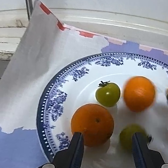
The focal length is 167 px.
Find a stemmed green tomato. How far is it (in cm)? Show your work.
Position in the image: (107, 94)
Opposite edges: (98, 88), (118, 100)
Size in the image = sqrt((118 - 98)^2 + (100 - 88)^2) = 23 px
True size: about 2.8 cm
Depth = focal length * true size / size in the image = 167 * 2.8 / 23 = 20.3 cm
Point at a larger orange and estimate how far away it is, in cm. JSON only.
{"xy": [92, 125], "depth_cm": 14.4}
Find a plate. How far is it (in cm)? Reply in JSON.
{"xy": [51, 100], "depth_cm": 18.7}
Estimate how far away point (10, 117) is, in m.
0.190
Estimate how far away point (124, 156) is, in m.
0.158
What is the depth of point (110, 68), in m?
0.244
